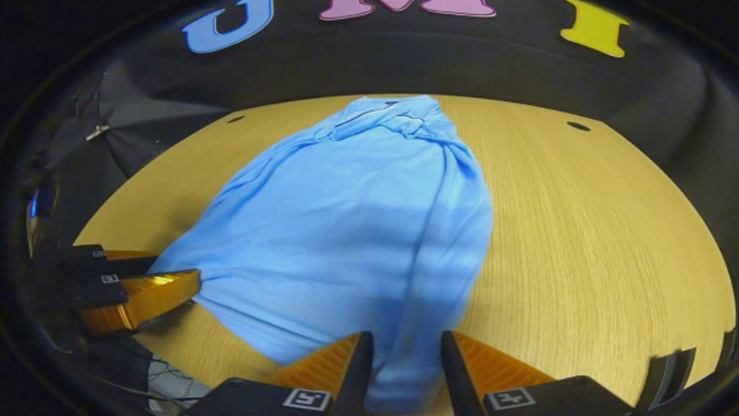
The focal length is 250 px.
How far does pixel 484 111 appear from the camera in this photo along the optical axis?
45.6cm

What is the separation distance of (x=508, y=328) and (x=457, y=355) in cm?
5.8

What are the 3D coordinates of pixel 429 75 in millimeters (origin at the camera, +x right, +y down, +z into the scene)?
(138, -418, 557)

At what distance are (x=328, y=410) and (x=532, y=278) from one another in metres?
0.17

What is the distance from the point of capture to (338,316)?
0.517 ft

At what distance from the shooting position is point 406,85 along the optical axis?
61.3 centimetres

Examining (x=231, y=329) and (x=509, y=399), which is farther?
(x=231, y=329)

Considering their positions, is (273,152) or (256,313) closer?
(256,313)

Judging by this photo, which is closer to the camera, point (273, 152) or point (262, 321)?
point (262, 321)

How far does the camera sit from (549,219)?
7.68 inches

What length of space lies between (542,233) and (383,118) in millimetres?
328

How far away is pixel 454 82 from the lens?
1.827ft

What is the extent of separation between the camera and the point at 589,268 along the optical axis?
14.2cm

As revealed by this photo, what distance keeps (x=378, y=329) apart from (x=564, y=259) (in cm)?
16.6

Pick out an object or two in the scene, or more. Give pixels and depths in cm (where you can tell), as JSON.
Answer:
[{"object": "shirt", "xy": [354, 236]}, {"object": "table", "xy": [600, 261], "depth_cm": 14.4}]

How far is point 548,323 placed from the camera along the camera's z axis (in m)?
0.12

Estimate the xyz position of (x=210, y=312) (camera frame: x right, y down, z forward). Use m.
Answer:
(-0.152, 0.096, 0.169)

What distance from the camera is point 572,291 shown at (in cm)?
13.2
